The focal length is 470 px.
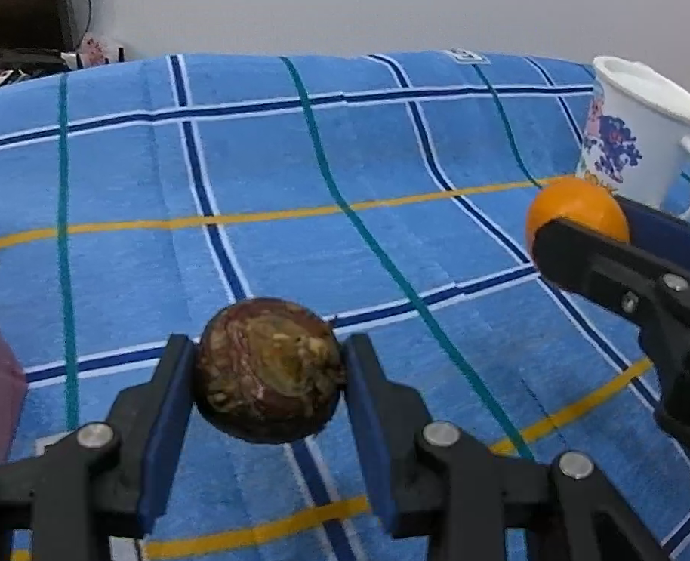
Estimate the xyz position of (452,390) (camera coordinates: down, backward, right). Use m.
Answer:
(0.045, -0.180, 0.044)

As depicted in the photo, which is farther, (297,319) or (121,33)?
(121,33)

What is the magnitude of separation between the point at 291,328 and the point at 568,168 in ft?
1.024

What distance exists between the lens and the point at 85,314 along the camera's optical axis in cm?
18.0

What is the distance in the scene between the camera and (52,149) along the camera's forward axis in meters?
0.223

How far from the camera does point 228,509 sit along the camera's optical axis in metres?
0.134

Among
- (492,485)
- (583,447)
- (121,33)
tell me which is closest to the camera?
(492,485)

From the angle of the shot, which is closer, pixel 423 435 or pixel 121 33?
pixel 423 435

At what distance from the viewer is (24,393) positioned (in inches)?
5.84

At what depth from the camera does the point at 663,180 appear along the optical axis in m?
0.257

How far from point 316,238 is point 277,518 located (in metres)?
0.145

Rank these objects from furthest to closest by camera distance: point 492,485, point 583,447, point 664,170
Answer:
1. point 664,170
2. point 583,447
3. point 492,485

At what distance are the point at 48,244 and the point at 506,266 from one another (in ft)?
0.784

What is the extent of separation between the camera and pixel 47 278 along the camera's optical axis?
187 mm

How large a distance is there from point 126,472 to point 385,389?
5.4cm

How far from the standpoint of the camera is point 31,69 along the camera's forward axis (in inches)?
49.21

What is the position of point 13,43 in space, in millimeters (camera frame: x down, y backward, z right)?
(-904, -1260, -1258)

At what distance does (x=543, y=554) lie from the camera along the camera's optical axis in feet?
0.212

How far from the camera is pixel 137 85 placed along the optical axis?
0.251 metres

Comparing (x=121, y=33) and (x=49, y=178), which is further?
(x=121, y=33)

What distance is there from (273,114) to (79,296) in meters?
0.161

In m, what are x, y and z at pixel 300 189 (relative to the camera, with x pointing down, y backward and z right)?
(-0.053, -0.264, -0.026)

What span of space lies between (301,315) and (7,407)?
0.121 metres
